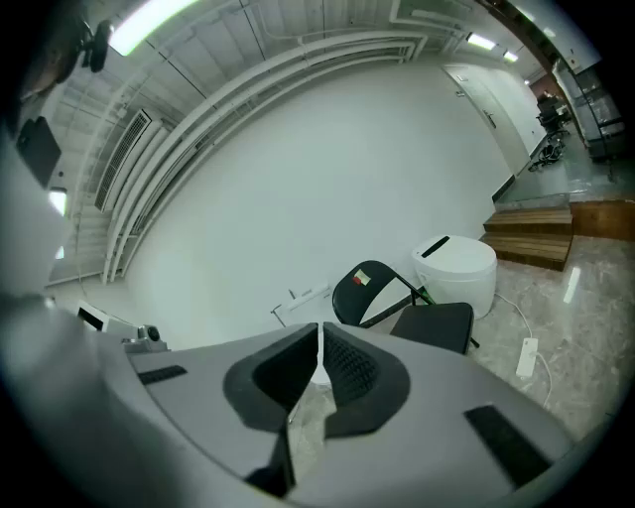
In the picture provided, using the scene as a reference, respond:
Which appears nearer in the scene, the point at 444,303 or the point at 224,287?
the point at 444,303

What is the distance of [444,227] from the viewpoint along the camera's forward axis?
1.276 m

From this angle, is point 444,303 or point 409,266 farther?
point 409,266

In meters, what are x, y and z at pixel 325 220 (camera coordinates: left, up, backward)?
(-0.074, 0.276, -1.362)

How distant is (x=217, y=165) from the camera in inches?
54.19

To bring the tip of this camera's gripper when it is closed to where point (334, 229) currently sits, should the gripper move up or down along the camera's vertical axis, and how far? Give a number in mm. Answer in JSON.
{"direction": "up", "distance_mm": 247}

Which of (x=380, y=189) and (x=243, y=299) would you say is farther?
(x=243, y=299)

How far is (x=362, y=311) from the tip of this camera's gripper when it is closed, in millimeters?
661

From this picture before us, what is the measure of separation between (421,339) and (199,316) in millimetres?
2334

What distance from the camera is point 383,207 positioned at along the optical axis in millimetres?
1311

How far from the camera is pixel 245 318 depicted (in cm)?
153.6

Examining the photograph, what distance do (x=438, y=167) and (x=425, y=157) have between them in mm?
178

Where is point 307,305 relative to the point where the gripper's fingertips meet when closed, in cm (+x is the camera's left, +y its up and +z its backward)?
(7.4, -35.5, -98.0)

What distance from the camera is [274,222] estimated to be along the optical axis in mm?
1397

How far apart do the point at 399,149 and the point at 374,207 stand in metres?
0.692

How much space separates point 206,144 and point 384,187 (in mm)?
2000

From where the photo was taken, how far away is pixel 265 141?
1.317 meters

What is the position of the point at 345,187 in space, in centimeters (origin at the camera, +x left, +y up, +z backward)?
(-25.8, 59.0, -131.6)

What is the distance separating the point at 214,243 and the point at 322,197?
1260 millimetres

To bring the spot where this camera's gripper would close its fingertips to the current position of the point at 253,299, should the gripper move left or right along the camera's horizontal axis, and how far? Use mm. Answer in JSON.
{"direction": "left", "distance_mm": 684}

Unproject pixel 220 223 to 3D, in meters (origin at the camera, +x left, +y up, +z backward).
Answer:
(1.046, 0.291, -1.441)

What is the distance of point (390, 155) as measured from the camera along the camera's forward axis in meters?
1.248

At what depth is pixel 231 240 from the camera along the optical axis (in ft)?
4.754

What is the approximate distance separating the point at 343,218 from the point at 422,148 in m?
1.168

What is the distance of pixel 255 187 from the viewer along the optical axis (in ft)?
4.509
